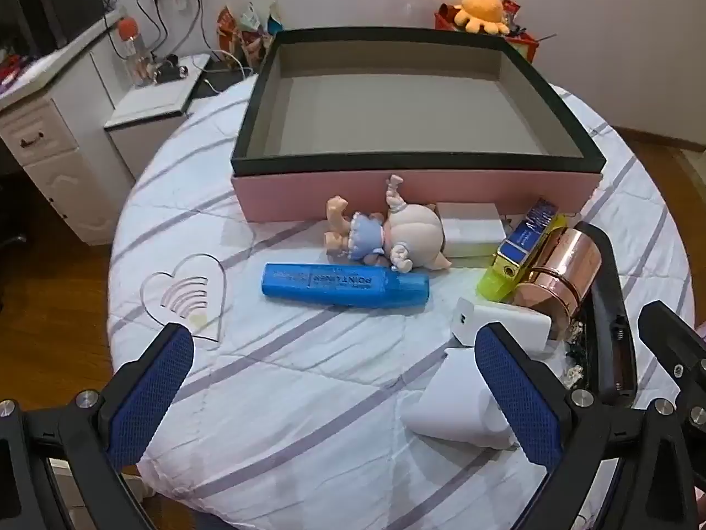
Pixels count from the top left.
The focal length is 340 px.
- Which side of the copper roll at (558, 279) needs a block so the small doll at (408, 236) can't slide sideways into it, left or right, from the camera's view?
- left
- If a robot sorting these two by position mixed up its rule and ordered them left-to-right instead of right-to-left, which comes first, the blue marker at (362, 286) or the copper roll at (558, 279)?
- the blue marker
